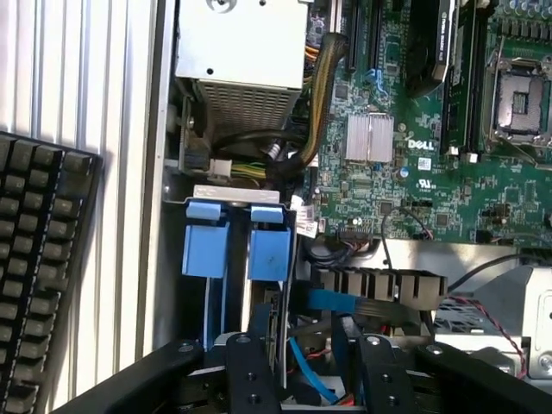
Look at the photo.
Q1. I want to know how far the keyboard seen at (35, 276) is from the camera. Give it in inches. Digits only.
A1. 11.5

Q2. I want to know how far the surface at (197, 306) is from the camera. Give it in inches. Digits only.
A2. 8.5

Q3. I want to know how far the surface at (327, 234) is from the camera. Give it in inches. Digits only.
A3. 12.8

